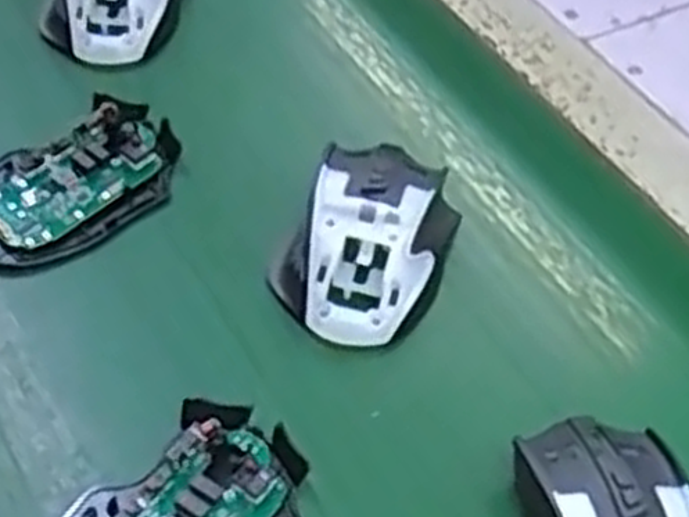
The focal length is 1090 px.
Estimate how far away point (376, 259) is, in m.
0.48
